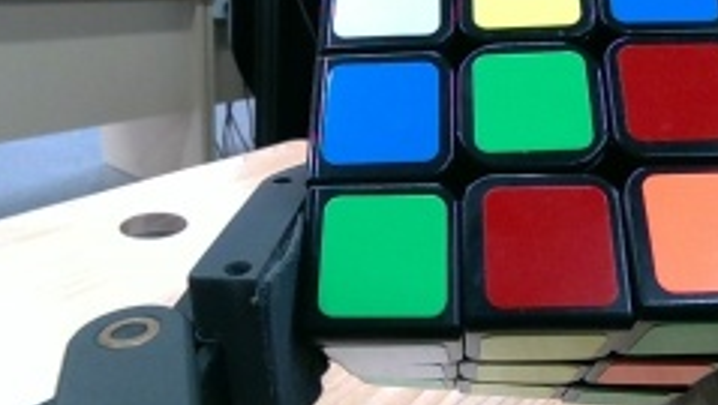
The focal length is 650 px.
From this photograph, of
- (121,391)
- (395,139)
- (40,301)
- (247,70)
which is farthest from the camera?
(247,70)

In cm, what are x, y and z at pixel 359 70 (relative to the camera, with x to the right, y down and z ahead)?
(0.0, -1.9, 9.4)

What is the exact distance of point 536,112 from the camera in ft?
0.283

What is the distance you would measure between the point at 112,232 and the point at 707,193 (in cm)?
50.0

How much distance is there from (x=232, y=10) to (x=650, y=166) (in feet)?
5.564

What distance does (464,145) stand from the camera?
0.087 m

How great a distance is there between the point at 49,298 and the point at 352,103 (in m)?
0.397

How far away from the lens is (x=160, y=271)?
0.471 meters

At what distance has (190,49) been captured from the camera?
1.939 meters

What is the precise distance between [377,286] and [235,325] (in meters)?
0.018

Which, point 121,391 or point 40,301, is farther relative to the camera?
point 40,301

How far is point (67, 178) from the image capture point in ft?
7.052

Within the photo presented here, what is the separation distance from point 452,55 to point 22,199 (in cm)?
218.6

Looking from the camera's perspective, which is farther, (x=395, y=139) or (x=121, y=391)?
(x=395, y=139)

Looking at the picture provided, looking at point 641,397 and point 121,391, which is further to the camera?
point 641,397

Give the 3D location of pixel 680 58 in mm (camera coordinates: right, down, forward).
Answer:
(44, -20, 84)

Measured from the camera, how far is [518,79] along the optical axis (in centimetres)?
8.8

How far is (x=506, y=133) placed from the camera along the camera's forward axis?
8.6 cm

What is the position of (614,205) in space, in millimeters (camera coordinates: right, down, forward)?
(32, 0, 79)

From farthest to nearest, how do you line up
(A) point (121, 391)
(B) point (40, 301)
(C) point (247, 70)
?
1. (C) point (247, 70)
2. (B) point (40, 301)
3. (A) point (121, 391)

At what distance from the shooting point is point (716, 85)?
3.23 inches

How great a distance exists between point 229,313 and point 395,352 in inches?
0.87

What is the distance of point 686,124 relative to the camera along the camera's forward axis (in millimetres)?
81
